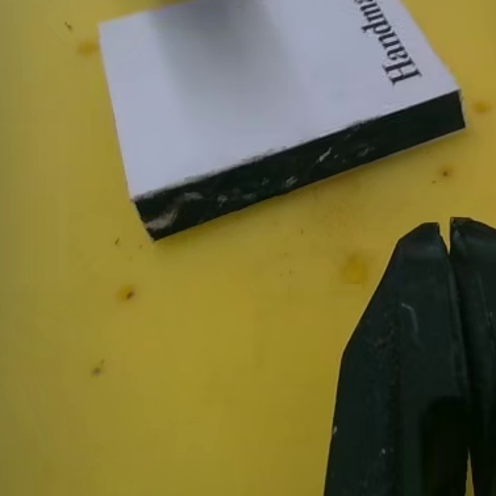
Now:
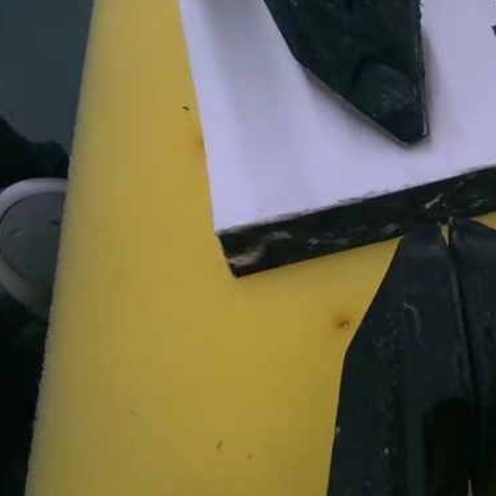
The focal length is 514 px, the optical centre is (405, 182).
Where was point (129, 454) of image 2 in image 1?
[42, 265]
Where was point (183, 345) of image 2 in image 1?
[81, 188]
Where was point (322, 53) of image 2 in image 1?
moved
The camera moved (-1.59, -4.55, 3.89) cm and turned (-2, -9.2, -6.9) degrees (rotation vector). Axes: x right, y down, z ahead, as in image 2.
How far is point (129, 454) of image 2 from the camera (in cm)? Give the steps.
Match in image 1: (42, 265)
Lens distortion: too large to triangulate
Depth by eye ≈ 9.6 cm
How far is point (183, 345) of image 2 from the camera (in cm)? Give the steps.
Match in image 1: (81, 188)
Lens distortion: too large to triangulate
Depth by eye ≈ 10.4 cm
